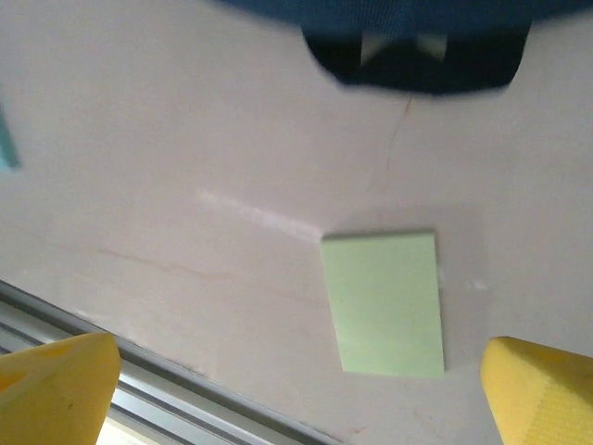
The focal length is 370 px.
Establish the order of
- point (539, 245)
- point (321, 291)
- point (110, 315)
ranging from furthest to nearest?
point (110, 315)
point (321, 291)
point (539, 245)

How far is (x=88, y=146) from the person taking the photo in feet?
0.667

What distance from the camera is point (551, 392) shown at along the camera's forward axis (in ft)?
0.229

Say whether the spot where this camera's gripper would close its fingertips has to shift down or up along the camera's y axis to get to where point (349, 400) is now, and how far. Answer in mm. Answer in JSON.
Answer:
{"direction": "down", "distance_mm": 68}

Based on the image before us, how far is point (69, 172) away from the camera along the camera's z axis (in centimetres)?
21.5

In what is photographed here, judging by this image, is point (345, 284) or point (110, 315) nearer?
point (345, 284)

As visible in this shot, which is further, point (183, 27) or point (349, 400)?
point (349, 400)

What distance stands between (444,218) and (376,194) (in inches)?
1.19

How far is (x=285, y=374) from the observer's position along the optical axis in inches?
8.50

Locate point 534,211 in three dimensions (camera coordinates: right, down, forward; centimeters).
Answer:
(9.4, -0.4, 14.2)

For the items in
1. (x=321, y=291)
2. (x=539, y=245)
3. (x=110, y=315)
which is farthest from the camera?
(x=110, y=315)

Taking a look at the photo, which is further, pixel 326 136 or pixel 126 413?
pixel 126 413

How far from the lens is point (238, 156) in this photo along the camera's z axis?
0.175m

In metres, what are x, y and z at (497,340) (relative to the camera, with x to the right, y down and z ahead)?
(0.050, 0.029, 0.088)

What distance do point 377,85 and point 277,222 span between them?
7.9 centimetres

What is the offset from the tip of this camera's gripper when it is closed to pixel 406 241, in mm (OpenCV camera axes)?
(48, -25, 68)

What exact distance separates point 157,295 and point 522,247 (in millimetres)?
199

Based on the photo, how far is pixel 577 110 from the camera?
126 millimetres

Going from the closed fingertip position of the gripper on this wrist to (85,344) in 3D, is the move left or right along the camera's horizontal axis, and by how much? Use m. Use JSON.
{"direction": "left", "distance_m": 0.049}

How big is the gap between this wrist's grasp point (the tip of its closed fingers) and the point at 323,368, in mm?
122

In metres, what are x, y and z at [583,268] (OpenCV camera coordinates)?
(0.115, 0.018, 0.144)

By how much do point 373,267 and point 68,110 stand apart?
18.4 cm

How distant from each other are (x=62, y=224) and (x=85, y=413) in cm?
18.7

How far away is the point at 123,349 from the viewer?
0.259 metres

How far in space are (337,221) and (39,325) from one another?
0.262 meters

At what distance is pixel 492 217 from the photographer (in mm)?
148

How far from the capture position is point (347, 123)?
153mm
